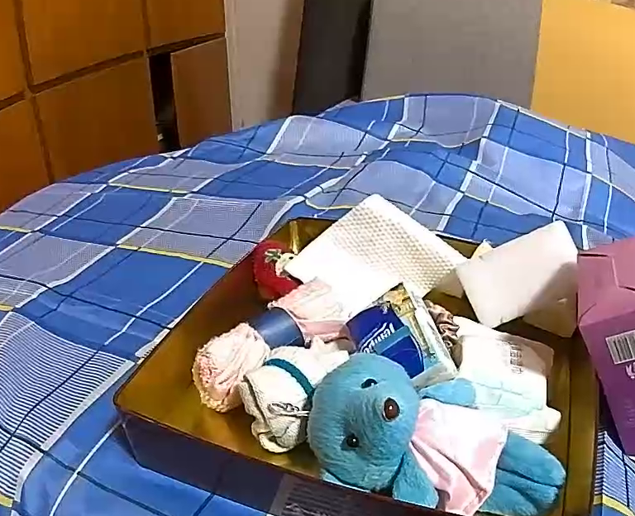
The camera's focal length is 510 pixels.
Operator: Tell me the distance between the camera and the tray at (158, 391). [mm]
Robot: About 324 mm
Operator: Distance from camera: which is greater, point (505, 154) or point (455, 395)?
Robot: Point (505, 154)
Operator: What distance is point (614, 134) from the camera at in mm?
Robot: About 963 mm
